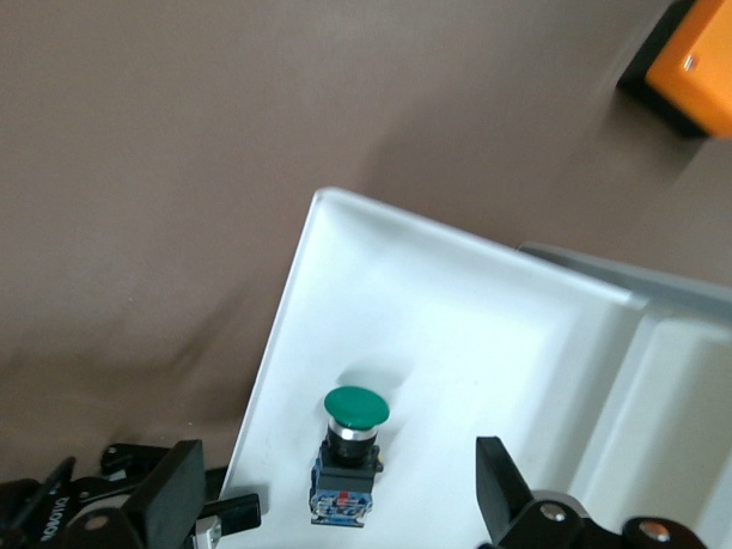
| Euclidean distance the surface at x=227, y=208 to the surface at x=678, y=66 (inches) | 12.2 |
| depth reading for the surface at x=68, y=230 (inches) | 12.8 |
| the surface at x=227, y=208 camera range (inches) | 13.1 |
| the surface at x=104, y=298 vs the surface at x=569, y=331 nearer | surface at x=569, y=331 |
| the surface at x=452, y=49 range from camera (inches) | 12.9 |
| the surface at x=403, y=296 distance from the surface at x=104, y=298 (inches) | 8.7 |
